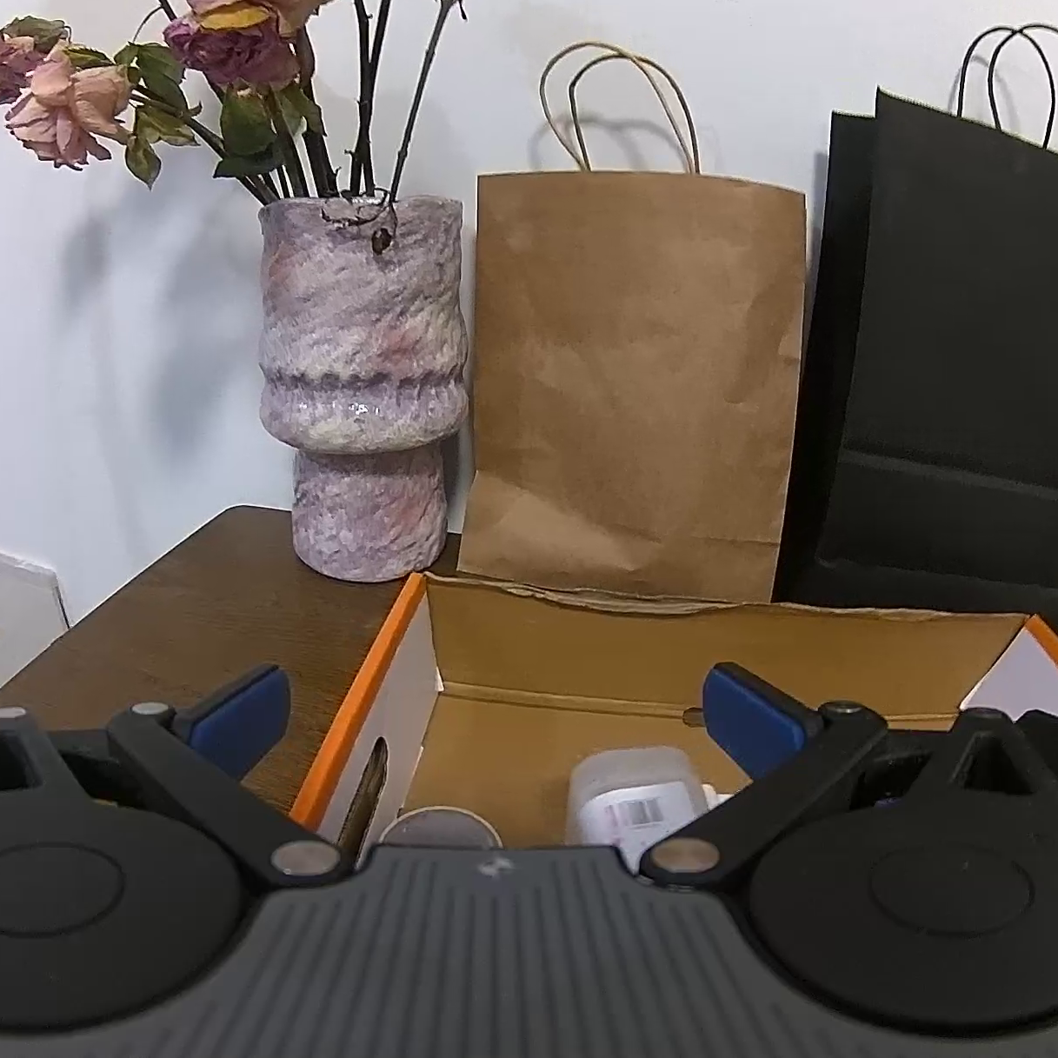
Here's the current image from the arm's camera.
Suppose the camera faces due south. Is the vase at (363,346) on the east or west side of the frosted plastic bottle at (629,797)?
East.
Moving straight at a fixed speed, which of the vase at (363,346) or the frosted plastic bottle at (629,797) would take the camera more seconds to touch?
The vase.
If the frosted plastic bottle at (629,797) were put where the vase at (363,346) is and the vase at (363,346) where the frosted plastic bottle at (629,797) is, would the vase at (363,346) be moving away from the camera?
No.
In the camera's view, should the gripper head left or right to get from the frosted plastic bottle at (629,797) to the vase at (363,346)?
Left.
